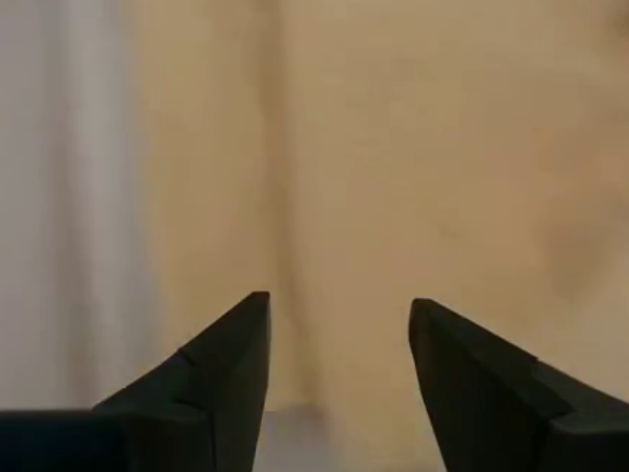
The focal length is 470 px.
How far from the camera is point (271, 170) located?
17.6 centimetres

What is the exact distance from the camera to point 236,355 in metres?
0.073

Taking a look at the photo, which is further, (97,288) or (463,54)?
(463,54)

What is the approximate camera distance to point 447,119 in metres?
0.193

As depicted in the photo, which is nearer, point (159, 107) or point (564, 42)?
point (159, 107)

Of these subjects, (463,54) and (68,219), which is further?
(463,54)

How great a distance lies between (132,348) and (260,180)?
0.244ft

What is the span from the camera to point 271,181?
0.575 feet

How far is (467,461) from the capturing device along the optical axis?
8.0 centimetres

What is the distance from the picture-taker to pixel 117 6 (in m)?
0.176

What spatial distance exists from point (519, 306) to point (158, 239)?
14.0 centimetres

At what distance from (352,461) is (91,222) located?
0.406 ft

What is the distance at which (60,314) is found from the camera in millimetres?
155

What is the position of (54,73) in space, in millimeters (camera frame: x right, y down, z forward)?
(-96, -60, 167)

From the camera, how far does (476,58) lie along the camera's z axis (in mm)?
201

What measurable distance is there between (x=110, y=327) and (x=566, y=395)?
13.9cm

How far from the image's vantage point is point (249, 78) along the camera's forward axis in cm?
18.1

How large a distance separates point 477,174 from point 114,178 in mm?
140

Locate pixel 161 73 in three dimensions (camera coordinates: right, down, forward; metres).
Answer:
(-0.058, -0.062, 0.175)

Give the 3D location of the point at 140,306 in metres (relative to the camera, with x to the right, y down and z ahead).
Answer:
(-0.060, 0.024, 0.160)
